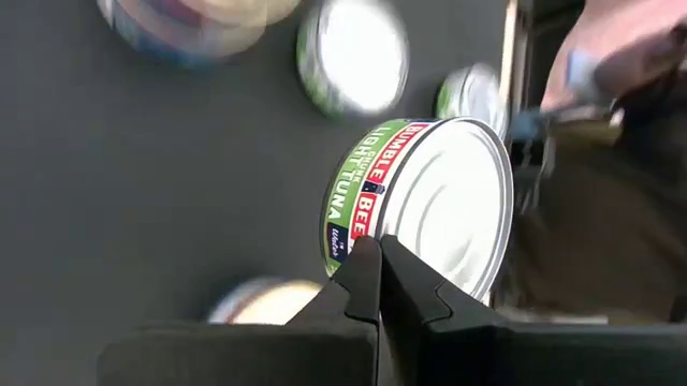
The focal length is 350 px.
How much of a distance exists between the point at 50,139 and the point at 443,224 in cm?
19.1

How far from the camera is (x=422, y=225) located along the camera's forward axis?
5.00 inches

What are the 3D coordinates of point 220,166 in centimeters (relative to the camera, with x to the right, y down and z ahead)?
(-8.0, -1.9, 22.3)

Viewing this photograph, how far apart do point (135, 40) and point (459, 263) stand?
19.7 cm

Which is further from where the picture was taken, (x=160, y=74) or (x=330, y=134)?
(x=330, y=134)

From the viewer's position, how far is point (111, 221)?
18.5 cm

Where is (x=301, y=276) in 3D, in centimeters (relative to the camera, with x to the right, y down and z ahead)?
(-3.4, 6.0, 26.0)

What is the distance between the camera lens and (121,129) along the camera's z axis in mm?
189

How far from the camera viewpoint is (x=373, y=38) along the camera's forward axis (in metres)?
0.266

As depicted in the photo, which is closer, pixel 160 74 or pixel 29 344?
pixel 29 344

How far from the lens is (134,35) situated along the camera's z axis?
7.00 inches

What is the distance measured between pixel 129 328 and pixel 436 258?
17.1 cm

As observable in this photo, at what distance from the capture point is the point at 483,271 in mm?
153

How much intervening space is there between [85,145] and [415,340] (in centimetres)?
19.4

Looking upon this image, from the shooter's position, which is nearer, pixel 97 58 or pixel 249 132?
pixel 97 58

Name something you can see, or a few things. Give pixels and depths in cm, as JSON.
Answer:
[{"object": "tuna tin", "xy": [429, 204], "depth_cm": 12.8}]

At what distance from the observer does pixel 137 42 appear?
0.603ft

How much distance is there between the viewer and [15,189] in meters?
0.162
